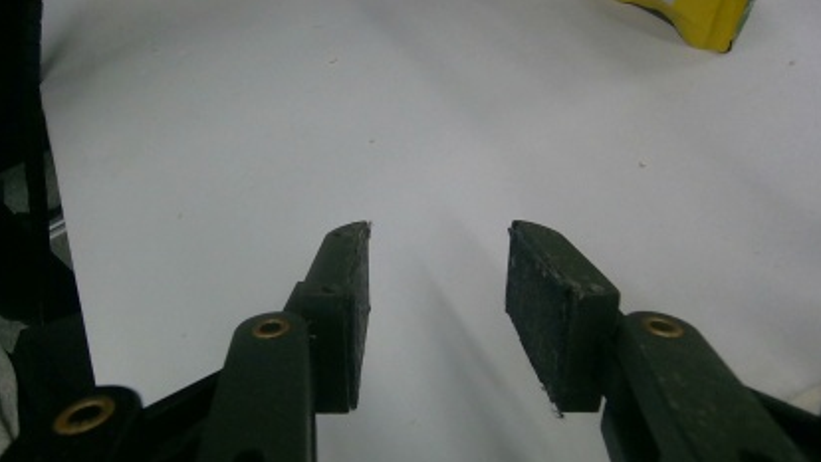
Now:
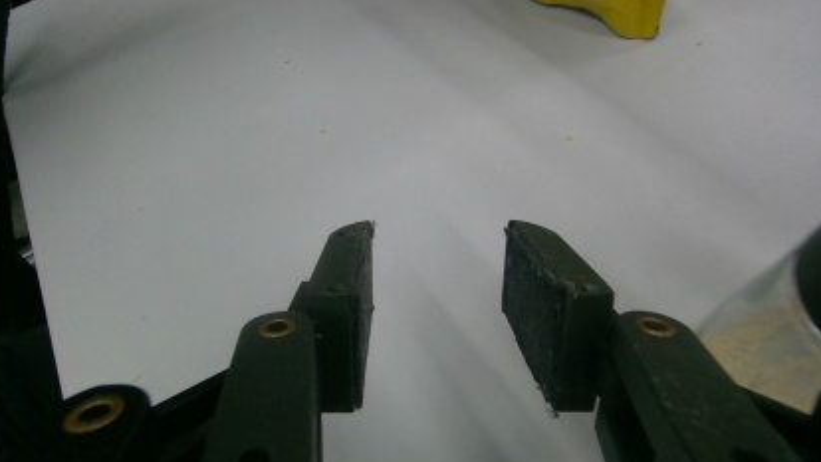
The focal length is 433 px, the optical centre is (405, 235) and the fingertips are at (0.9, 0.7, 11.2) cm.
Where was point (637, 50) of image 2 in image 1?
[706, 64]
